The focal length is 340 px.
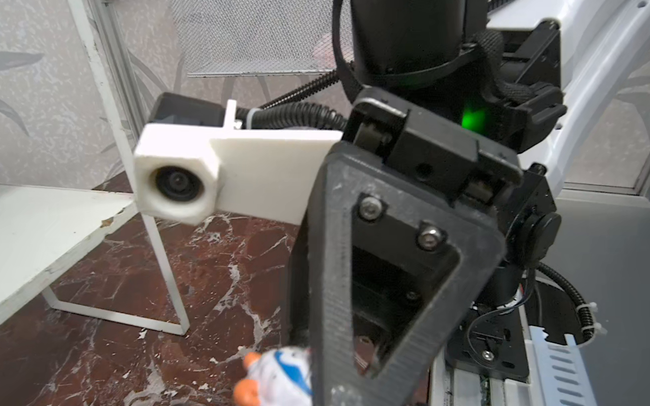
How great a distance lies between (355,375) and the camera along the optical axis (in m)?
0.082

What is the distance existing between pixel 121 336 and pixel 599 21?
0.508 m

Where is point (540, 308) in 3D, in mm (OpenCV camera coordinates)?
(236, 110, 385)

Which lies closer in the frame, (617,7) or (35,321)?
(617,7)

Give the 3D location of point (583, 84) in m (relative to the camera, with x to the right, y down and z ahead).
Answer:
(0.201, -0.085, 0.289)

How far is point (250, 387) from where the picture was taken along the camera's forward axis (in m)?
0.082

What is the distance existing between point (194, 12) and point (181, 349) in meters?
0.590

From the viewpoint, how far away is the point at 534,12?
9.57 inches

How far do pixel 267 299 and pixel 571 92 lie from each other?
0.350 metres

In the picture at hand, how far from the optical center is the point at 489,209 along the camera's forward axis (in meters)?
0.126

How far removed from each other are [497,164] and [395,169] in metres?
0.033

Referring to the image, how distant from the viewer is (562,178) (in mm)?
307

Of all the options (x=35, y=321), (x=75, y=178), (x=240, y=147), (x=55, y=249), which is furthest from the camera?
(x=75, y=178)

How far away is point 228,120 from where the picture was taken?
14.5cm

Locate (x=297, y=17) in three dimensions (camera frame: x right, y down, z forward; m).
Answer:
(-0.052, -0.305, 0.622)

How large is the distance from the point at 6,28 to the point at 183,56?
297 mm

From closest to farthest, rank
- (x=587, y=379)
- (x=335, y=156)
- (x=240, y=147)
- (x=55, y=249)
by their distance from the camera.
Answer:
(x=335, y=156), (x=240, y=147), (x=55, y=249), (x=587, y=379)

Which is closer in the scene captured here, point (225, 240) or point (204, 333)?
point (204, 333)

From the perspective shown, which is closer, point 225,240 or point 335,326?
point 335,326

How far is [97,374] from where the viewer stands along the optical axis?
32.3 centimetres

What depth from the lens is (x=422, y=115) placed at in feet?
0.410

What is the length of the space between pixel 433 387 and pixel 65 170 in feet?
2.584

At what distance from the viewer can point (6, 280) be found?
0.199 m
